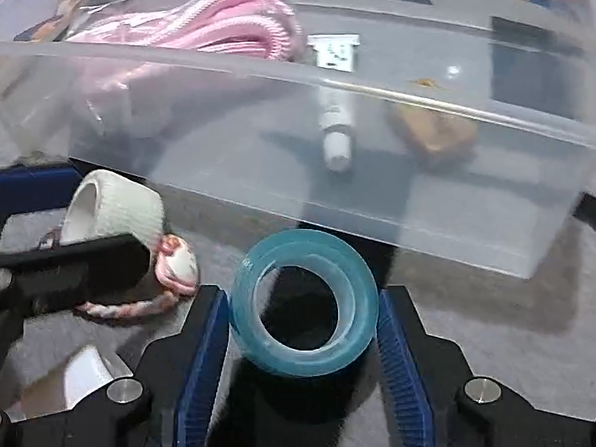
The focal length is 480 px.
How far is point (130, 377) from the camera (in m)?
0.080
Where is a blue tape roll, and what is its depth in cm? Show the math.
Location: (313, 251)
Endpoints: (300, 377), (307, 230)
Size in the image = sqrt((307 - 300)**2 + (377 - 230)**2) = 147 px
Physical size ~ 3.9 cm
Depth = focal length * physical size / size in the image = 480 * 3.9 / 147 = 12.7 cm
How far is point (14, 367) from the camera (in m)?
0.150
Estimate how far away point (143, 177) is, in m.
0.200
